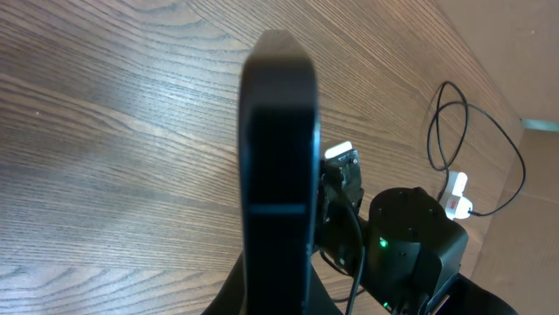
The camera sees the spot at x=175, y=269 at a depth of 13.5 in.
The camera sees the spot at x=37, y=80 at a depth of 9.3 in.
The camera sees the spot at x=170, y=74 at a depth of 11.6 in.
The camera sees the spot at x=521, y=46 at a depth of 22.4 in.
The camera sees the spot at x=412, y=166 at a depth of 23.2 in.
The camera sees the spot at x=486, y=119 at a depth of 29.3 in.
